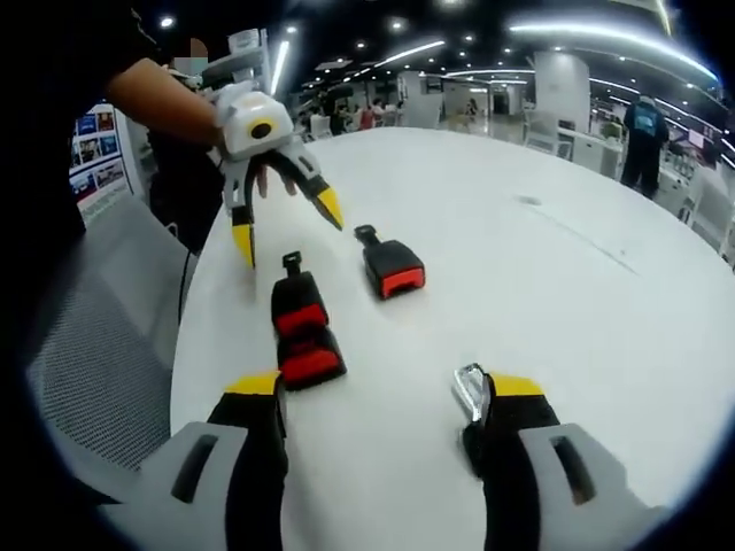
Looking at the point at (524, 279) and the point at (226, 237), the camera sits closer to the point at (524, 279).
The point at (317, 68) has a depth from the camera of 4011 millimeters.
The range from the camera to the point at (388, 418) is 156 millimeters.
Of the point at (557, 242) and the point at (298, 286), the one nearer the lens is the point at (298, 286).
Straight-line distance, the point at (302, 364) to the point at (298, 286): 94 millimeters.
